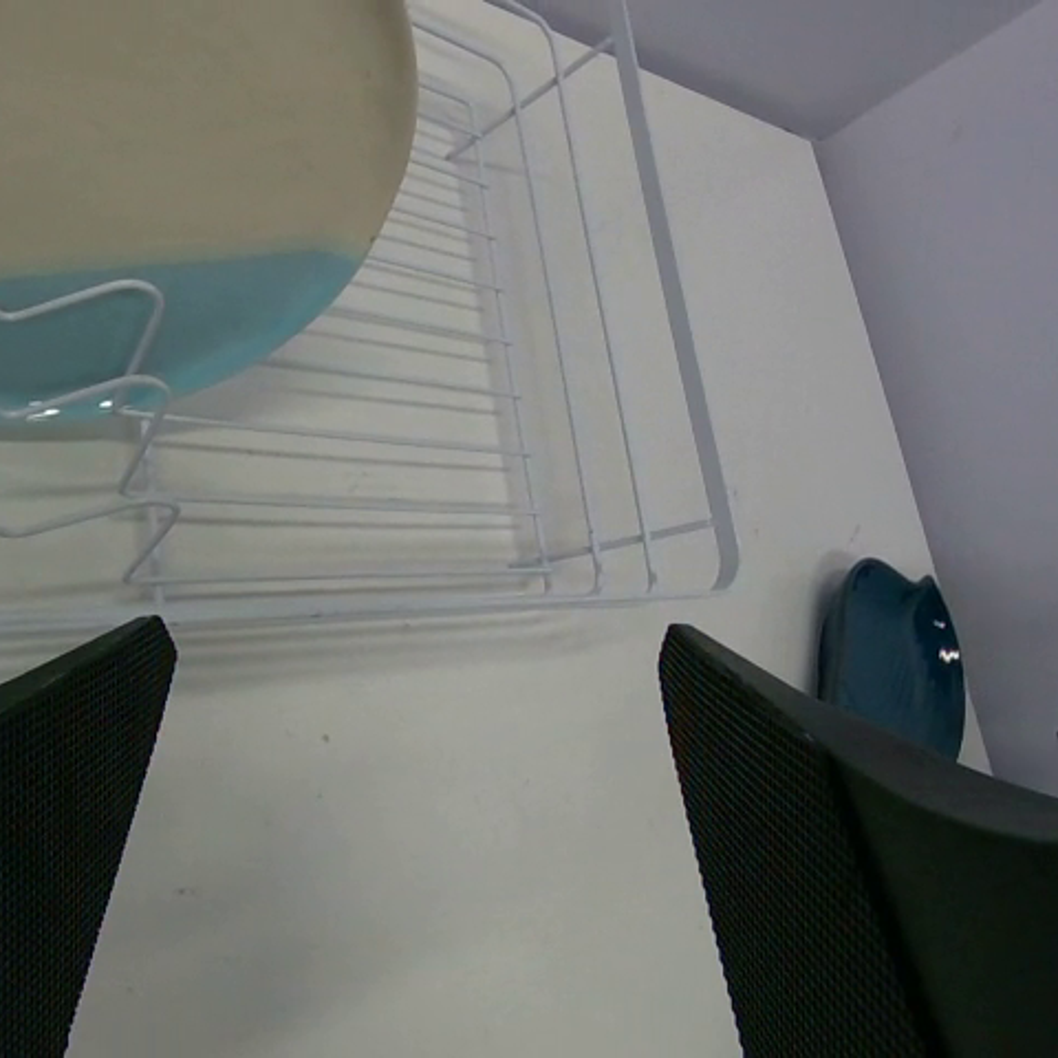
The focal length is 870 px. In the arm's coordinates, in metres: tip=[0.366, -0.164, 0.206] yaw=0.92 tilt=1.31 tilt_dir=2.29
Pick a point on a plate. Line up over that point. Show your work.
Plate: at (199, 148)
Spot straight below the gripper: (95, 742)
Error right in the picture ~ -0.031 m (measured parallel to the ground, though from here the point appears right of the landing spot)
Error up in the picture ~ 0.141 m
Picture right, in the arm's axes = (cos(yaw), sin(yaw)) = (cos(0.92), sin(0.92)) = (0.606, 0.796)
Picture up, in the arm's axes = (-sin(yaw), cos(yaw)) = (-0.796, 0.606)
Move = error right * picture right + error up * picture up = -0.031 * (0.606, 0.796) + 0.141 * (-0.796, 0.606) = (-0.131, 0.061) m
New position = tip + move = (0.366, -0.164) + (-0.131, 0.061) = (0.235, -0.103) m
Distance to move = sqrt((-0.131)**2 + 0.061**2) = 0.145 m
Already lined up (within 0.02 m)? 0.145 >= 0.02, so no
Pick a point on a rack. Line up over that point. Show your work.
Rack: at (483, 439)
Spot straight below the gripper: (95, 742)
Error right in the picture ~ 0.167 m
Error up in the picture ~ 0.166 m
Picture right, in the arm's axes = (cos(yaw), sin(yaw)) = (cos(0.92), sin(0.92)) = (0.606, 0.796)
Picture up, in the arm's axes = (-sin(yaw), cos(yaw)) = (-0.796, 0.606)
Move = error right * picture right + error up * picture up = 0.167 * (0.606, 0.796) + 0.166 * (-0.796, 0.606) = (-0.031, 0.234) m
New position = tip + move = (0.366, -0.164) + (-0.031, 0.234) = (0.335, 0.070) m
Distance to move = sqrt((-0.031)**2 + 0.234**2) = 0.236 m
Already lined up (within 0.02 m)? 0.236 >= 0.02, so no
